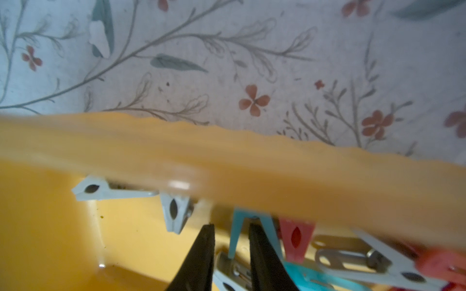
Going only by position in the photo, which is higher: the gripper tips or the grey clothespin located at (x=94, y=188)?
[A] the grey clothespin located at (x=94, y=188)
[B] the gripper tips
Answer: A
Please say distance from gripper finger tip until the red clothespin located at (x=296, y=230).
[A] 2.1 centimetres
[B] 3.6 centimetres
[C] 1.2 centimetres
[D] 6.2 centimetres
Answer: B
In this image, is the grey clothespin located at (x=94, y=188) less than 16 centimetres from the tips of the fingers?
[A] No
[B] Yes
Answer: B
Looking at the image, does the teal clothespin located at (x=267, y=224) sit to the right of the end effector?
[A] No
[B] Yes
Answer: B
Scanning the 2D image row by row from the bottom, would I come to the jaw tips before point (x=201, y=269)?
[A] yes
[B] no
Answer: B
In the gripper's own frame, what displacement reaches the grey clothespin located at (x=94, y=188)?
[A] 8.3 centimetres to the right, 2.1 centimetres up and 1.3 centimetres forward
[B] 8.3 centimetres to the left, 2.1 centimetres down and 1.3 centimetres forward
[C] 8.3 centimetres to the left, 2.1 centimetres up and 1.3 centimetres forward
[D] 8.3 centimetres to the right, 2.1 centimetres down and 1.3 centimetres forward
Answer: C
